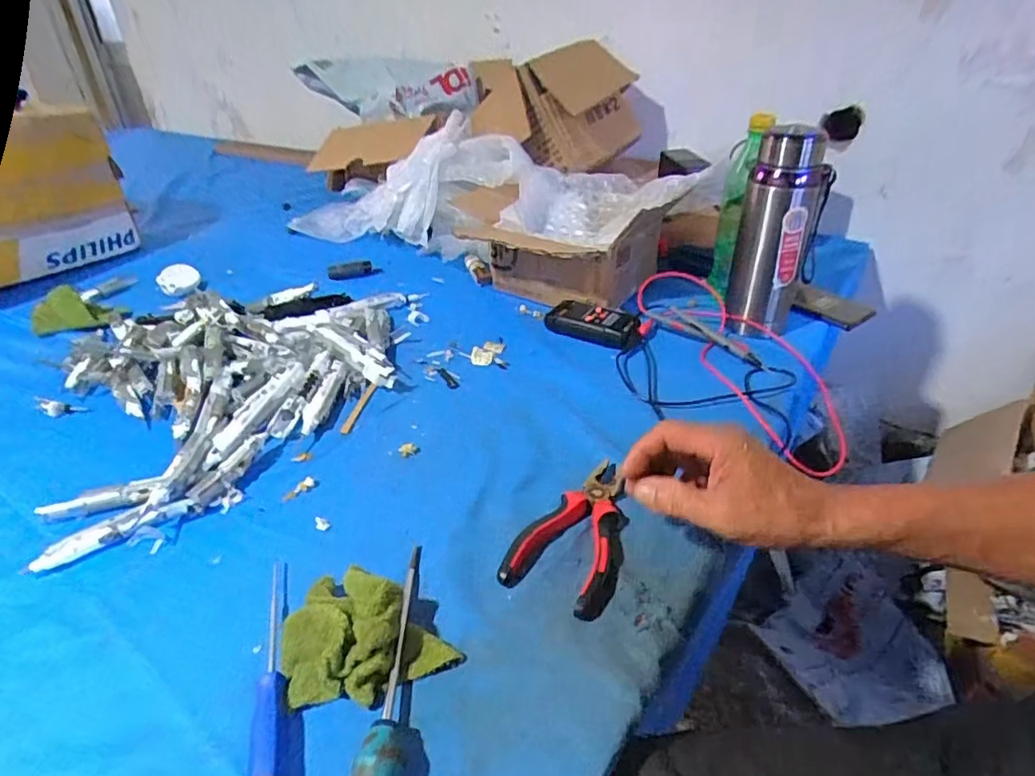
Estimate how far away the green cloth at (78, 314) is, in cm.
81.2
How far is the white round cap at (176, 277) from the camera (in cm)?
88.7
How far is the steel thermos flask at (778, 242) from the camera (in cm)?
69.9
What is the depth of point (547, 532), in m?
0.457
